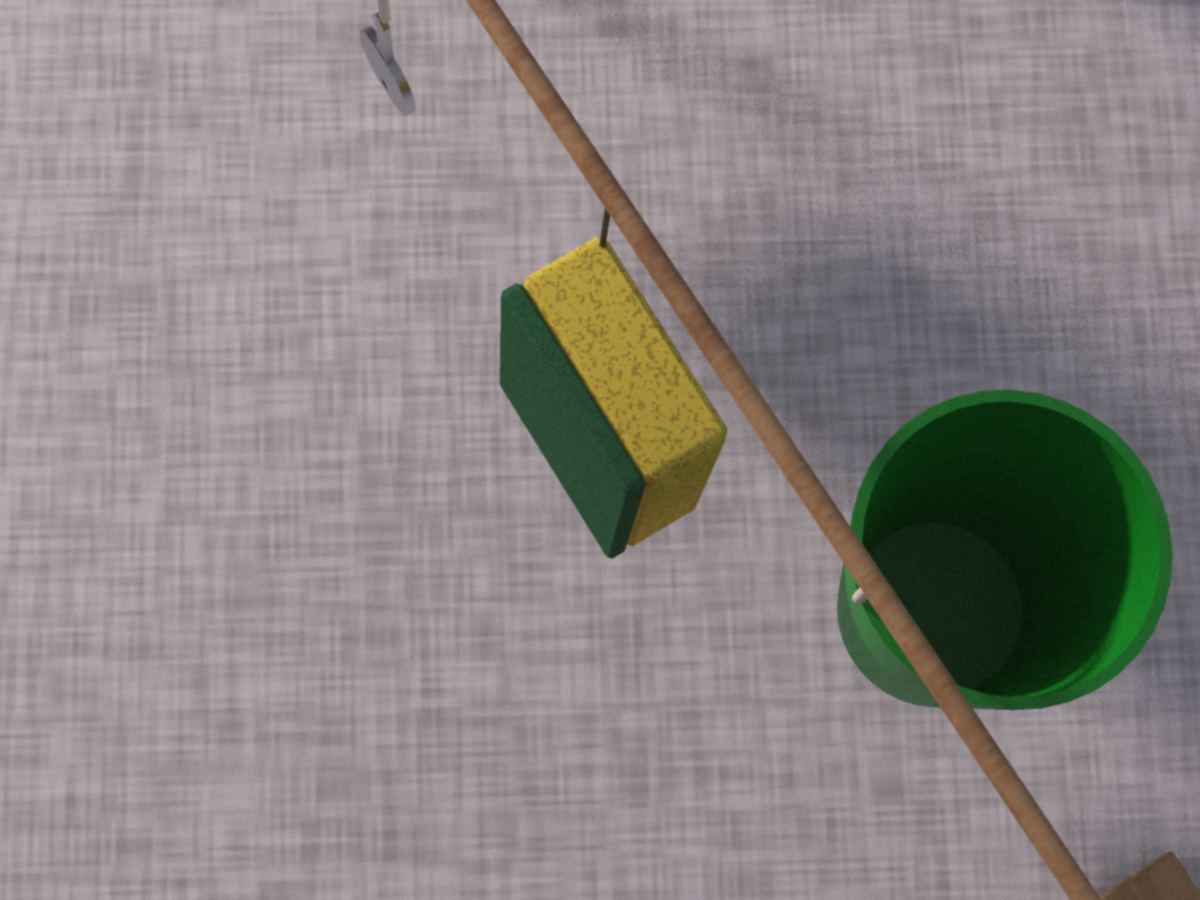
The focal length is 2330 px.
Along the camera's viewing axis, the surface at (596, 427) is 57.5 centimetres out.
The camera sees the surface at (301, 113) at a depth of 78.2 centimetres.
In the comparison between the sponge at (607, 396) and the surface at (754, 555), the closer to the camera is the sponge at (607, 396).
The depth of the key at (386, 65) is 70.4 centimetres.
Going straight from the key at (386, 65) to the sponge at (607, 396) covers 17.6 centimetres.
